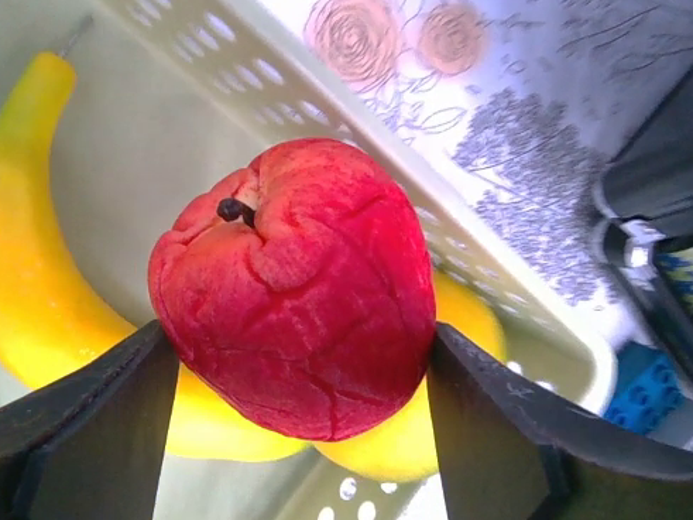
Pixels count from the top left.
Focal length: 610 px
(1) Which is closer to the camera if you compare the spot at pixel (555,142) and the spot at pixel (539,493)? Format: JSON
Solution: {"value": "spot at pixel (539,493)"}
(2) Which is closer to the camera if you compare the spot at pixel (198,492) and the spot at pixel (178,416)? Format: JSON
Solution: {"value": "spot at pixel (178,416)"}
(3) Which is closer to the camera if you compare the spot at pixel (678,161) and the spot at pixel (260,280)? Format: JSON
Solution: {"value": "spot at pixel (260,280)"}
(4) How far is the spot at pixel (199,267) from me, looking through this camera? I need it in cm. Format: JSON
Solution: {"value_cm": 12.1}
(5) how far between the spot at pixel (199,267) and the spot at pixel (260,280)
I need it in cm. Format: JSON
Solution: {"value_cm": 1.4}
